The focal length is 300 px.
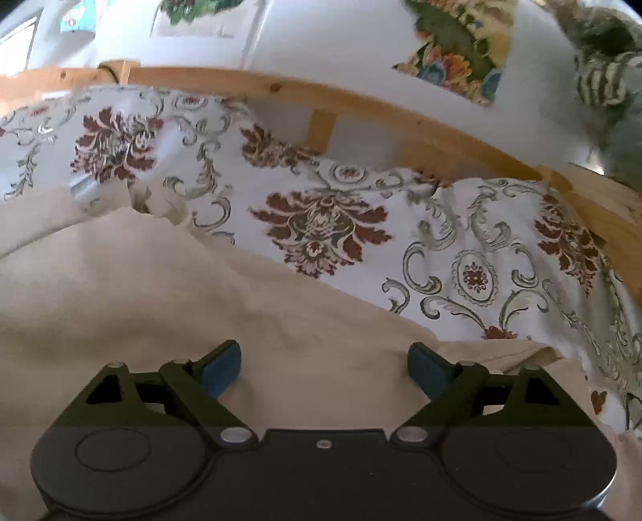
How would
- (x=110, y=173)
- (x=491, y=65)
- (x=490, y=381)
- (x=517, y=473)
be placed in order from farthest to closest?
(x=491, y=65), (x=110, y=173), (x=490, y=381), (x=517, y=473)

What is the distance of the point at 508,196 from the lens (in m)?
0.426

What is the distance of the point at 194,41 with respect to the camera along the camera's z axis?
0.499 metres

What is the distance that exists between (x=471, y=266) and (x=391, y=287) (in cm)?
11.8

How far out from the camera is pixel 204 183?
0.390 metres

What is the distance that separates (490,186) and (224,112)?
515mm

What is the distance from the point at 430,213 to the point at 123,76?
74.8 cm

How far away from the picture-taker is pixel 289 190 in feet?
1.350

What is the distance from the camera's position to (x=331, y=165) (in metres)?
0.514

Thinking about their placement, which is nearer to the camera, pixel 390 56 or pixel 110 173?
pixel 110 173

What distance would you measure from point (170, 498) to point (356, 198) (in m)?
0.406

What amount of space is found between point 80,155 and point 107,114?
10.3 centimetres

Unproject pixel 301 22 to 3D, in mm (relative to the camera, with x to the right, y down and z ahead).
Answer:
(-52, -559, 479)

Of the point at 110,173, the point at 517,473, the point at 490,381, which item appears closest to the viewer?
the point at 517,473

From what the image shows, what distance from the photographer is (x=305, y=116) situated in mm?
537

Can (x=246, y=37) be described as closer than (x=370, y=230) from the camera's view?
No

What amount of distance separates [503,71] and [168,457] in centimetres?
79.8

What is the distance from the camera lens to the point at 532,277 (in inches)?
12.38

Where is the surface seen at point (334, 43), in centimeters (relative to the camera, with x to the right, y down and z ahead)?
(1.9, -50.5, 50.1)

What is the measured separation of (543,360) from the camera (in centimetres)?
19.6

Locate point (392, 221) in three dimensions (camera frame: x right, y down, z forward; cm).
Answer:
(8.8, -7.4, 38.4)

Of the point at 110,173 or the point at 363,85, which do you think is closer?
the point at 110,173

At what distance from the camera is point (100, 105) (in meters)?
0.323
